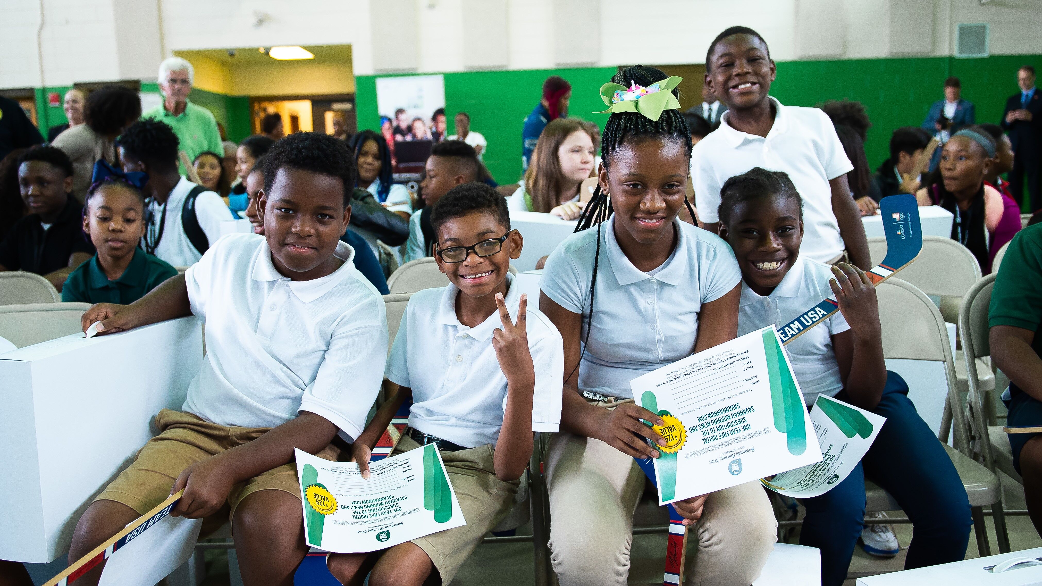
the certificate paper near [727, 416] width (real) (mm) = 248
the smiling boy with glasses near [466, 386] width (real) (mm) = 308
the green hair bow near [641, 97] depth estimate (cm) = 147.5
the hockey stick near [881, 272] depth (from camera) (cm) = 142.1
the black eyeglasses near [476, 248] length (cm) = 13.7
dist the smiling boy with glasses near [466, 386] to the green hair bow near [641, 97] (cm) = 59.7
